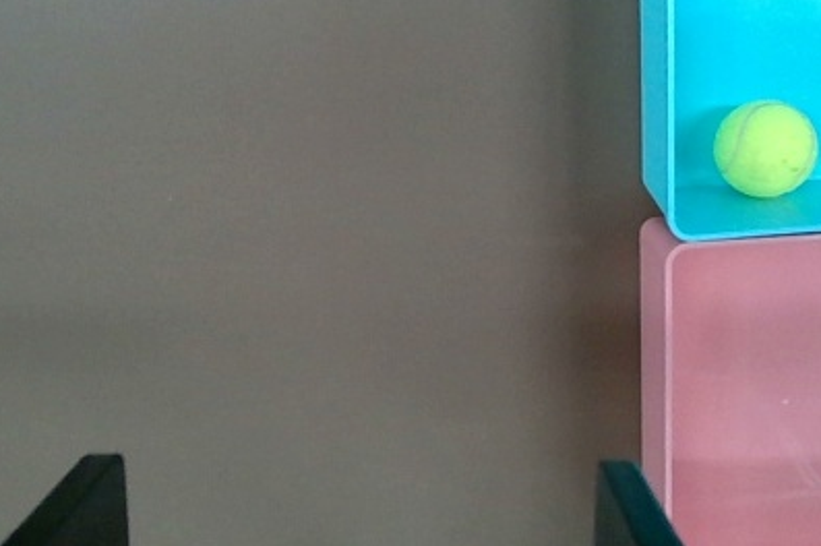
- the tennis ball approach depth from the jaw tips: 37 cm
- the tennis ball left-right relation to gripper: Right
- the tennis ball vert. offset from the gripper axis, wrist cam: 4 cm up
